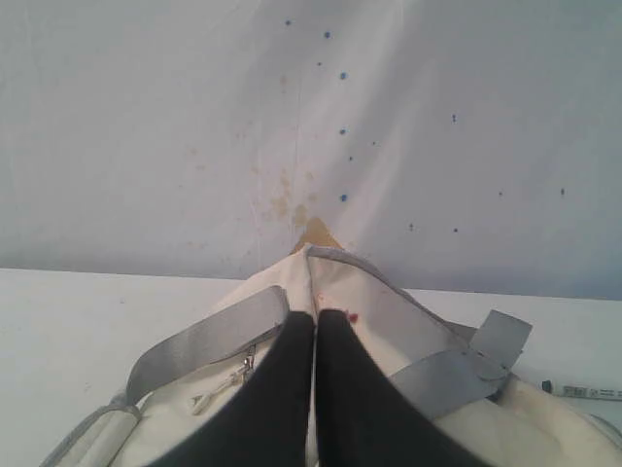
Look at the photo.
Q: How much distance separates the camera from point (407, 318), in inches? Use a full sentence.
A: The distance from the camera to point (407, 318) is 17.4 in.
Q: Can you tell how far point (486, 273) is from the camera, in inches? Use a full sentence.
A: The camera sees point (486, 273) at a depth of 32.5 in.
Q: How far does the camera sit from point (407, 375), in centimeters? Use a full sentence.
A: Point (407, 375) has a depth from the camera of 37.6 cm.
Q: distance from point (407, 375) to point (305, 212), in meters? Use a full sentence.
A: As the crow flies, point (407, 375) to point (305, 212) is 0.454 m.
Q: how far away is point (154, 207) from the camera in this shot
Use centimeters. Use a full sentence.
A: The depth of point (154, 207) is 80.3 cm.
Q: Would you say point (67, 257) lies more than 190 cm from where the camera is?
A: no
